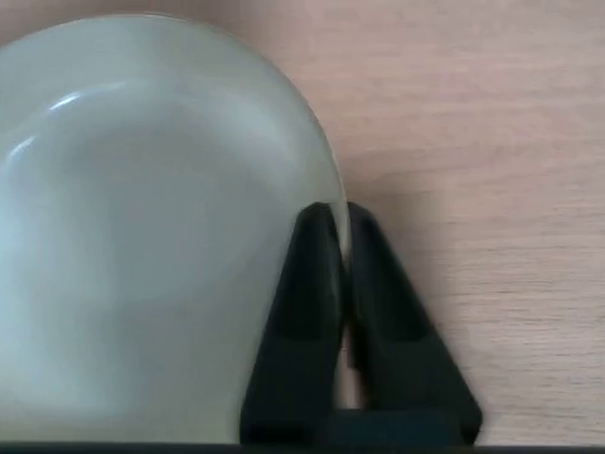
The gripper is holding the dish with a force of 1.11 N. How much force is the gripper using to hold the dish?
1.11 N
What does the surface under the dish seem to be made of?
Wood, or something wood-look
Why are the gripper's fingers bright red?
The gripper's fingers aren't red; they are black.
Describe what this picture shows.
A black gripper is closed around the rim of a pale round dish above a light brown surface with a wood grain.
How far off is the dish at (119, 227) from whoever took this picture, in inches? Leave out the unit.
5.5
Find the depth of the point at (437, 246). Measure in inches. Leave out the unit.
5.5
